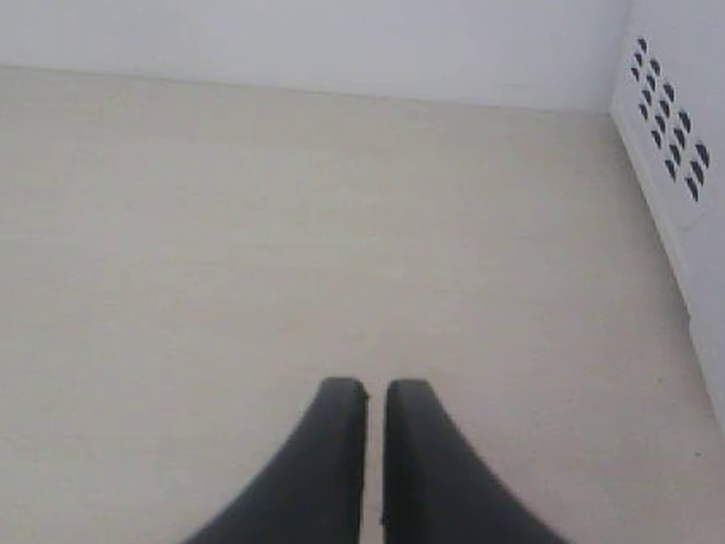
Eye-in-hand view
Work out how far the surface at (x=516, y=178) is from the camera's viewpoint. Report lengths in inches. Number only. 22.4
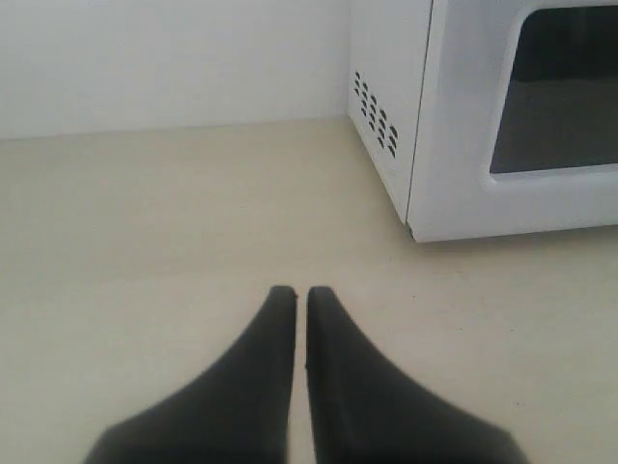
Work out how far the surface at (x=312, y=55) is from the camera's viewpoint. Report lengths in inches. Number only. 24.3
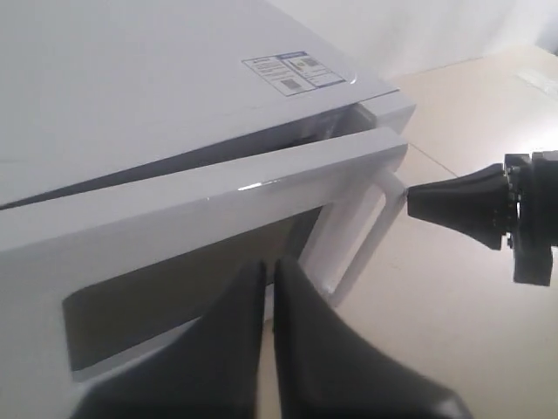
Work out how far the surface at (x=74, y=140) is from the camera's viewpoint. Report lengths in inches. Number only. 10.6
